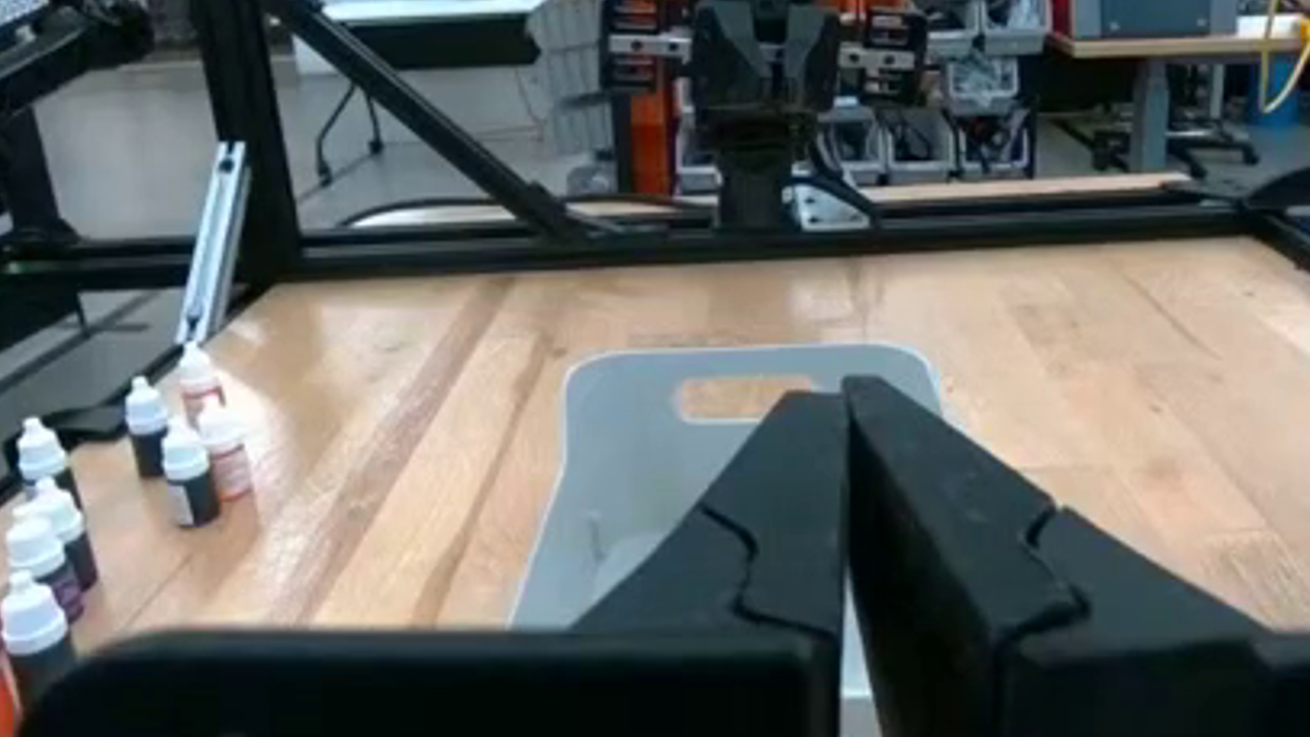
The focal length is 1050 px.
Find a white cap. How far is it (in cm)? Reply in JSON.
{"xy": [37, 622], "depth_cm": 34.8}
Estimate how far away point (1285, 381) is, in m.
0.54
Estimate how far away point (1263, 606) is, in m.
0.37
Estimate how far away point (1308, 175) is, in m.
0.75
